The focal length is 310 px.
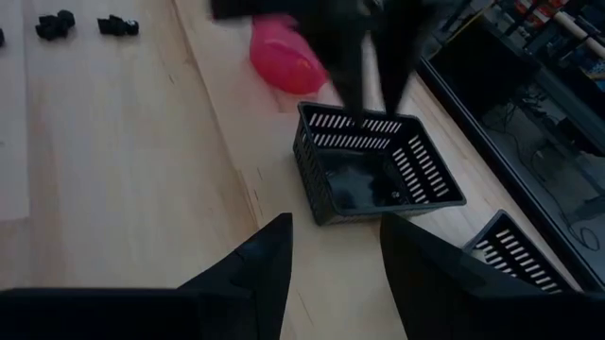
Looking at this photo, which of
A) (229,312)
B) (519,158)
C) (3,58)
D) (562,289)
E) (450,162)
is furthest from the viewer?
(519,158)

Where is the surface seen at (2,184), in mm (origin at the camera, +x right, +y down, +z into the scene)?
(-191, 9, 192)

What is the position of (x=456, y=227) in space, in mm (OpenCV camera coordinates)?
(173, 65, 353)

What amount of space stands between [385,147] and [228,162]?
185mm

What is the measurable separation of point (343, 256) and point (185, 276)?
0.13m

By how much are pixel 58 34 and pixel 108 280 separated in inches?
9.03

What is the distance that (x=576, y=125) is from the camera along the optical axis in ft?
7.22

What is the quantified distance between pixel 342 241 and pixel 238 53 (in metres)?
0.25

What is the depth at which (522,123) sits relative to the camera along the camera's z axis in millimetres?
2695

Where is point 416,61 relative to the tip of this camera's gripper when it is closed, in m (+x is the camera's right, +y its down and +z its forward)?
(0.060, -0.088, 0.086)

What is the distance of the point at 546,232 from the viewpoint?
0.42 m

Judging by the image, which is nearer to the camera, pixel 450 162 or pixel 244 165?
pixel 244 165

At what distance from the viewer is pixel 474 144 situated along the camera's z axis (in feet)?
1.59

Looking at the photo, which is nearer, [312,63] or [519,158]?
[312,63]

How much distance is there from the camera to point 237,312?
5.1 centimetres

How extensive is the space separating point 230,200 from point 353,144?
6.00 inches

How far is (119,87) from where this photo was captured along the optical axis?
0.27 metres

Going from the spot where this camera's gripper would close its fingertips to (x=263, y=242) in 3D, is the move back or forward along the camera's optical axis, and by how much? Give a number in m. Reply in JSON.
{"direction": "back", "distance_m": 0.028}

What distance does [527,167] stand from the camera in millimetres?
2317

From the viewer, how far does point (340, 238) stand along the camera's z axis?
277mm

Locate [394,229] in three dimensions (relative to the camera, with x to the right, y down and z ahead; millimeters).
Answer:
(26, 17, 91)

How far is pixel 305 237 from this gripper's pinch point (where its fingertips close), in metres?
0.16

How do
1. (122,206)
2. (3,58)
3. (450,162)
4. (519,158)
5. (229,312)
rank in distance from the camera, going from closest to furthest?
(229,312)
(122,206)
(3,58)
(450,162)
(519,158)

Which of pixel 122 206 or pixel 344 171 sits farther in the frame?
pixel 344 171

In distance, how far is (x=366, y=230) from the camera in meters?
0.29

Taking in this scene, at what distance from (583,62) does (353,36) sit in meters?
2.96

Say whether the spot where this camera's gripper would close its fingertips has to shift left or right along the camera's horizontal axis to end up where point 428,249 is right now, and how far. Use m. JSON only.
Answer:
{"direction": "right", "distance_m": 0.020}
